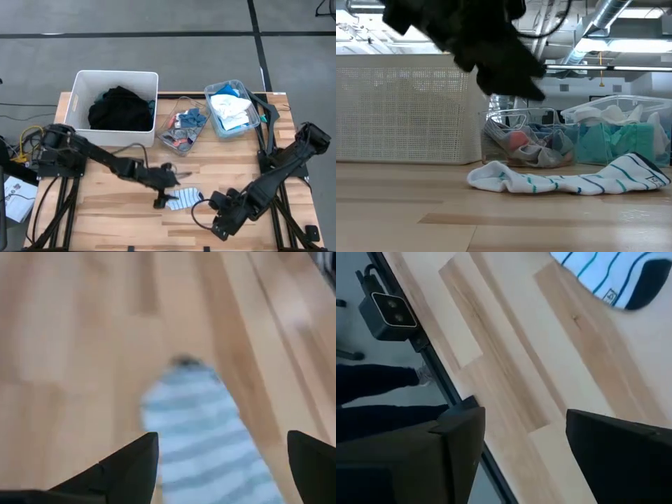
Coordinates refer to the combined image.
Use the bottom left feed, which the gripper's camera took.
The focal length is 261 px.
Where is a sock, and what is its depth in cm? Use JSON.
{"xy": [205, 461], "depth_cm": 20.2}
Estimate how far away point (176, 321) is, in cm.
28.9
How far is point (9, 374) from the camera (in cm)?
22.5
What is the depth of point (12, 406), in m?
0.210
